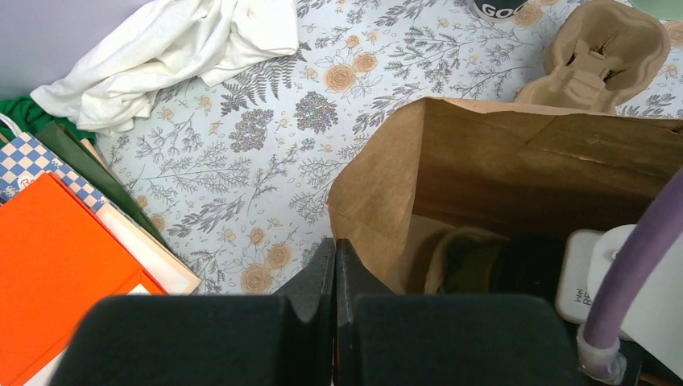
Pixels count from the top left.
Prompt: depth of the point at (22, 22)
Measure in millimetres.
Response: Roughly 408 mm.

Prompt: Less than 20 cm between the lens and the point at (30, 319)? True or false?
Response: false

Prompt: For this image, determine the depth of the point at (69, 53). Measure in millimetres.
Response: The camera is 464 mm from the point at (69, 53).

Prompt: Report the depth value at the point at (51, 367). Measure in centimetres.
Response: Somewhere near 40.6 cm.

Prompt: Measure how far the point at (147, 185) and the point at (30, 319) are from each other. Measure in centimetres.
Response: Straight line: 20.1 cm.

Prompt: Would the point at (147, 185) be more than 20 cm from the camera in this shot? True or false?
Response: true

